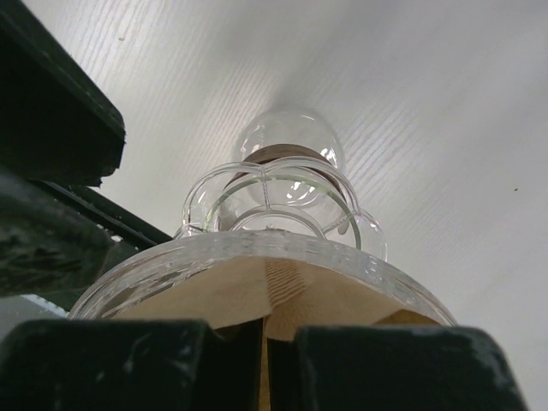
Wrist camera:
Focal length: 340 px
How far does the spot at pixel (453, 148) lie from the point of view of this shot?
258 mm.
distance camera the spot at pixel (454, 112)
247 mm.
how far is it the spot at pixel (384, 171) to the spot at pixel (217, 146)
137 mm.
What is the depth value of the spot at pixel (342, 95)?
249 mm.
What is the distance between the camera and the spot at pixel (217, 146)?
273 mm.
